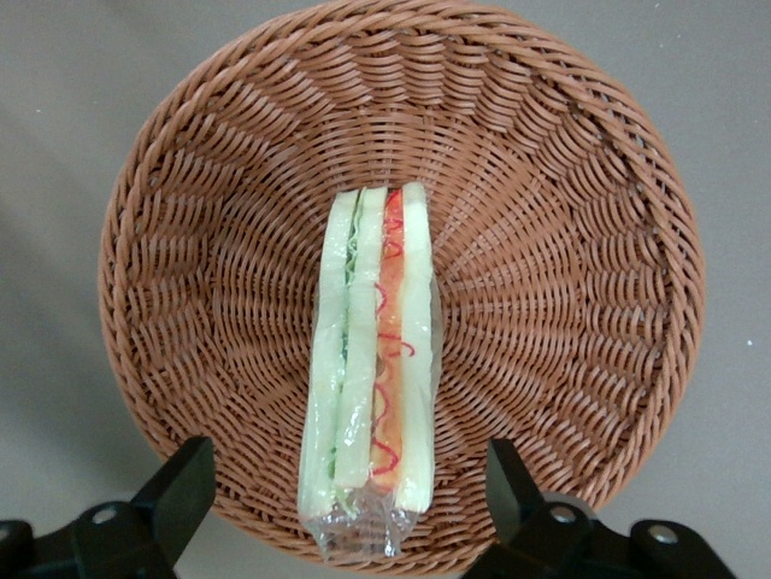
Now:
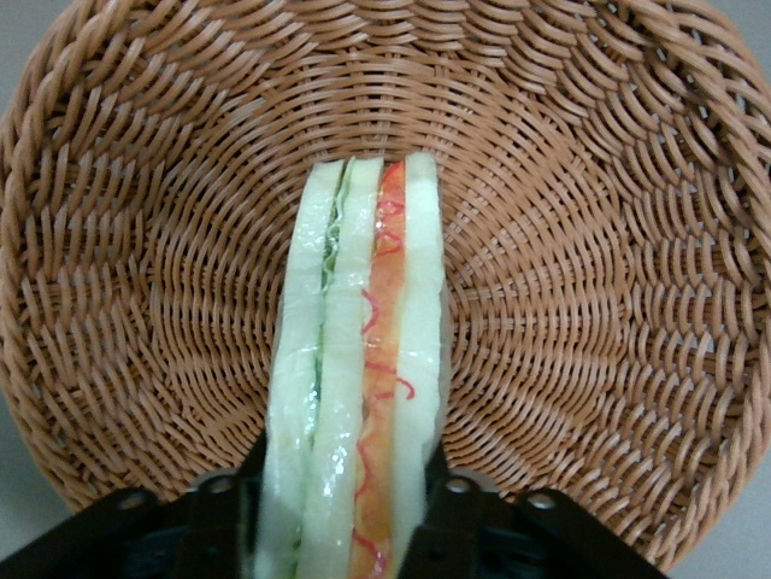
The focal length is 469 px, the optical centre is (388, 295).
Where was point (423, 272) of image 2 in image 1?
[418, 268]
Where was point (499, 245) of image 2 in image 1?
[478, 247]
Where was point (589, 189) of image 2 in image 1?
[545, 202]
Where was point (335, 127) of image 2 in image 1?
[350, 165]
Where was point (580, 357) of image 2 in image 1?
[547, 331]
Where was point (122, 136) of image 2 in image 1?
[196, 180]
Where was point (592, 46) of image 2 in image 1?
[533, 101]
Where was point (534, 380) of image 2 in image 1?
[512, 351]
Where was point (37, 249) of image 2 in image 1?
[138, 265]
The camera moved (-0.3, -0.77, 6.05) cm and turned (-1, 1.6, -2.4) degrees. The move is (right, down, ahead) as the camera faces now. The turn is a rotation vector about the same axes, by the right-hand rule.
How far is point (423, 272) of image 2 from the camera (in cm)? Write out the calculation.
In image 1: (418, 268)
Lens distortion: small
Without the rotation = (418, 268) rotated by (1, -1.6, 2.4) degrees = (406, 261)
Parallax in x = 406 - 423 = -17 px
Pixels from centre = 406 - 388 = 18 px
Depth = (focal length × move right - pixels from centre × move ahead) / parallax = (469 × (-0.3) - 18 × 6.05) / (-17) = (-140.7 - 108.9) / (-17) = -249.6 / (-17) = 14.7 cm
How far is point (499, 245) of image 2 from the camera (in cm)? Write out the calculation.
In image 1: (478, 247)
Lens distortion: small
Without the rotation = (478, 247) rotated by (1, -1.6, 2.4) degrees = (467, 243)
Parallax in x = 467 - 499 = -32 px
Pixels from centre = 467 - 388 = 79 px
Depth = (focal length × move right - pixels from centre × move ahead) / parallax = (469 × (-0.3) - 79 × 6.05) / (-32) = (-140.7 - 477.95) / (-32) = -618.65 / (-32) = 19.3 cm
